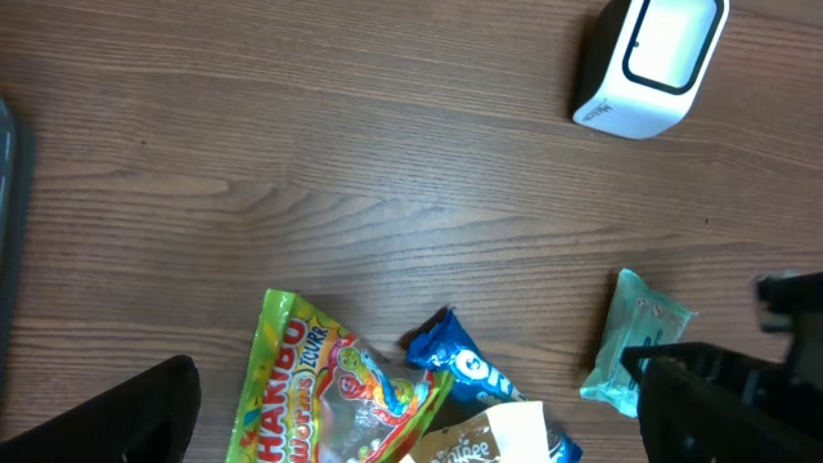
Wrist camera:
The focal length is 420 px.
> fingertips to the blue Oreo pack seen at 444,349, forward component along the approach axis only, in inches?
7.9 inches
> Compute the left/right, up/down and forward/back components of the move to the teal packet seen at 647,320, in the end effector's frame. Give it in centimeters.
Right 21.4 centimeters, down 16.7 centimeters, forward 23.6 centimeters
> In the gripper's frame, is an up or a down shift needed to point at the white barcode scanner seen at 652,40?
Up
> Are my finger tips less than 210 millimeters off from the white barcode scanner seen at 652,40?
No
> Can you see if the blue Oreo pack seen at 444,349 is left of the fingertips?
No
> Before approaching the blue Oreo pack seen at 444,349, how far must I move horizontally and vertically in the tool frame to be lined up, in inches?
Right 1.0 inches, down 6.6 inches
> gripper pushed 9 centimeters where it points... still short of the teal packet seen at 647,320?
Yes
